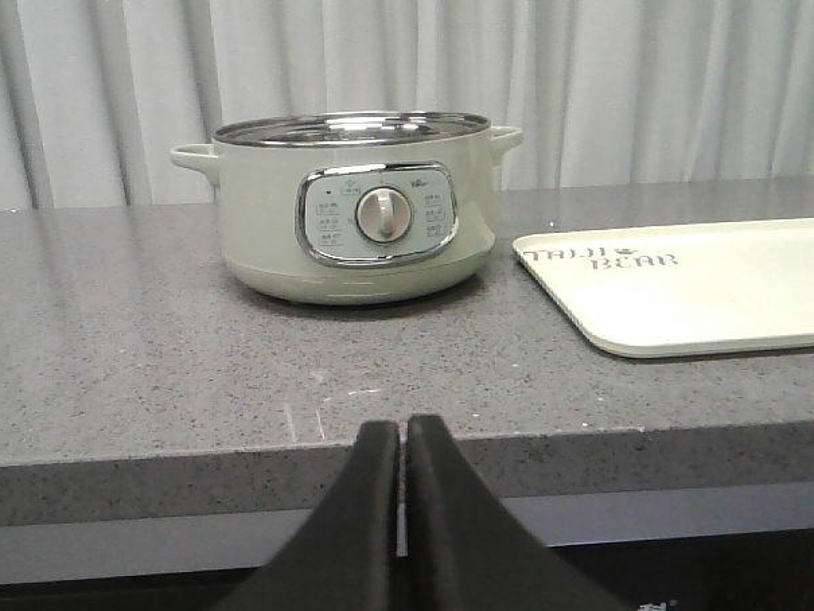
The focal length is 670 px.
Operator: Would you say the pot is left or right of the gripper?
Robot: Left
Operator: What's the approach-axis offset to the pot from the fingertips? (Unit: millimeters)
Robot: 364mm
